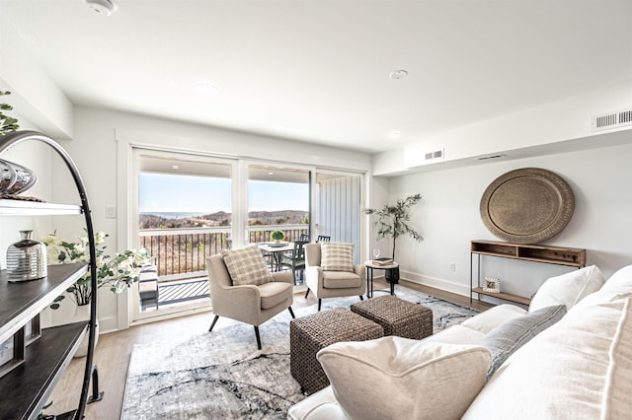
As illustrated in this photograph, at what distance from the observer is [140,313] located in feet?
9.79

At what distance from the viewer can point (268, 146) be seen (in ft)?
12.2

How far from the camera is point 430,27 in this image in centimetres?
152

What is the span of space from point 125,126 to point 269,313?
2533mm

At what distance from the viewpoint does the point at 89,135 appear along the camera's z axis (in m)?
2.68

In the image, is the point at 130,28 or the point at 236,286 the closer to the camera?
the point at 130,28

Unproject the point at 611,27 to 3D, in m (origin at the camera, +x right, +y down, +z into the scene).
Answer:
(1.72, -1.07, 1.50)

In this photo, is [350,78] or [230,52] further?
[350,78]

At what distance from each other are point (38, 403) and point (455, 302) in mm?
3957

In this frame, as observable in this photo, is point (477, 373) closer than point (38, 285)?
Yes

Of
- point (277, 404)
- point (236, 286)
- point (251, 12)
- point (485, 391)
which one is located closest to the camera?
point (485, 391)

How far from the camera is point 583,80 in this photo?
2.10 metres

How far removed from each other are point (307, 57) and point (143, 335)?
3.04 metres

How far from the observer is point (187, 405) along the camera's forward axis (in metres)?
1.67

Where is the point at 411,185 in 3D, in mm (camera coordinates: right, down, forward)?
(1714, -435, 4652)

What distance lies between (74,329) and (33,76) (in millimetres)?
1776

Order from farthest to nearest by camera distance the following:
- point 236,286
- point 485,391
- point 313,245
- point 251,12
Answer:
point 313,245, point 236,286, point 251,12, point 485,391

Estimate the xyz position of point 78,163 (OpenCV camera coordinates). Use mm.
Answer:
(-2402, -474, 2615)

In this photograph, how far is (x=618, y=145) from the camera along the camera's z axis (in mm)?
2668

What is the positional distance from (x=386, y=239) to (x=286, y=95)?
3478 millimetres

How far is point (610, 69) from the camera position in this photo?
1.95m

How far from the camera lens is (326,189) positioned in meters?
4.59

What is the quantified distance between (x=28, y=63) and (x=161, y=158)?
1535 mm
